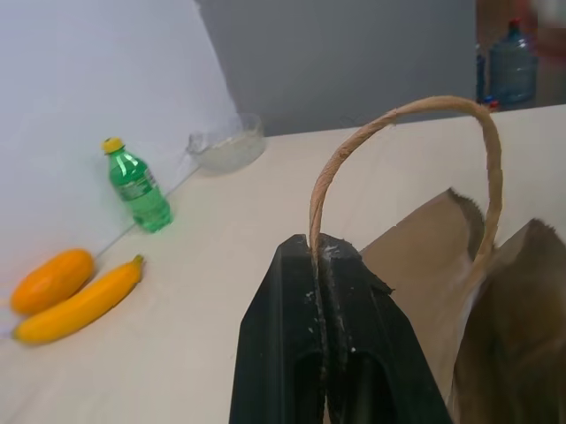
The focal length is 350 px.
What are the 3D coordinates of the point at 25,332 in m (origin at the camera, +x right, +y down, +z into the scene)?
(-0.305, 0.144, 0.411)

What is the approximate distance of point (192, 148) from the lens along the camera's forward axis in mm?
779

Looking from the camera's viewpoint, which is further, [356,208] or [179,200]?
[179,200]

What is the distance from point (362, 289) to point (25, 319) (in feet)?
1.788

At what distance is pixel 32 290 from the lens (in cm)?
44.8

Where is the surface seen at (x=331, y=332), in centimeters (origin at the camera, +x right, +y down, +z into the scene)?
(0.9, 2.2, 6.3)

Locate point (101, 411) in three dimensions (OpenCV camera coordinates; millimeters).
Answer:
(-166, 184, 319)

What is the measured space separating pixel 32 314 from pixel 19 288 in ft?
0.132

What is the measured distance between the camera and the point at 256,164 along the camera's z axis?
69.2 centimetres

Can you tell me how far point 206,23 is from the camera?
85.2 centimetres

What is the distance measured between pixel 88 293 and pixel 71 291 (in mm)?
62

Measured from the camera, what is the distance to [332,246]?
8.3 cm

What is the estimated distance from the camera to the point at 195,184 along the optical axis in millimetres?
701

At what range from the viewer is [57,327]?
412mm

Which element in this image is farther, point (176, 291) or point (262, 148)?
point (262, 148)

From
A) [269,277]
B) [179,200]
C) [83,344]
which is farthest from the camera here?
[179,200]

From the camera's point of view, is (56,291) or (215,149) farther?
(215,149)

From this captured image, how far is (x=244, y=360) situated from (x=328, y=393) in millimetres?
17

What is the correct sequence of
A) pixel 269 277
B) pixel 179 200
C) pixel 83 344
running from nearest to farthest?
pixel 269 277 → pixel 83 344 → pixel 179 200

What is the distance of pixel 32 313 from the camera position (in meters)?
0.449

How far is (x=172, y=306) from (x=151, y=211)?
0.681 feet

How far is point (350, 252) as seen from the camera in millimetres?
82

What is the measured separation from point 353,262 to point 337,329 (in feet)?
0.062
